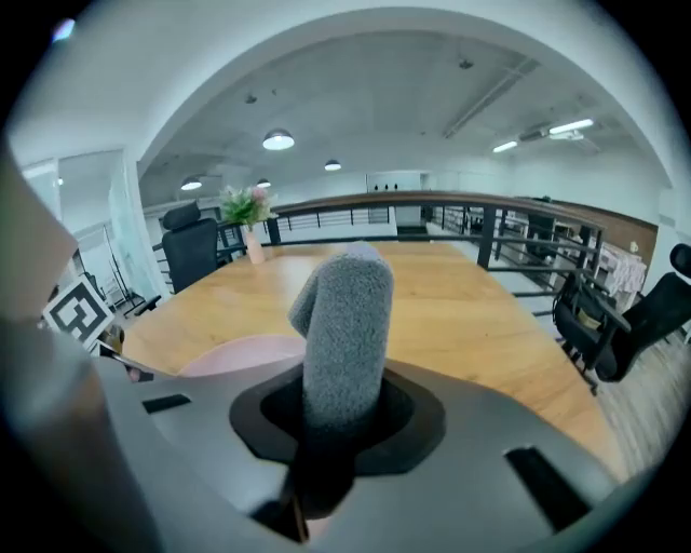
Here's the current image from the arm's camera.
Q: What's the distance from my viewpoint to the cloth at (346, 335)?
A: Approximately 6.6 cm.
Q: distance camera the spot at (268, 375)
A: About 6.9 cm from the camera.
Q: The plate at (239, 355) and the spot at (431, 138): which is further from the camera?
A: Probably the spot at (431, 138).
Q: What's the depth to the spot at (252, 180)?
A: The spot at (252, 180) sits about 432.8 cm away.
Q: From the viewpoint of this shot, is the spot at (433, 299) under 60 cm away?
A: Yes.
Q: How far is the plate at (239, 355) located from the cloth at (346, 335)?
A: ~21.2 cm
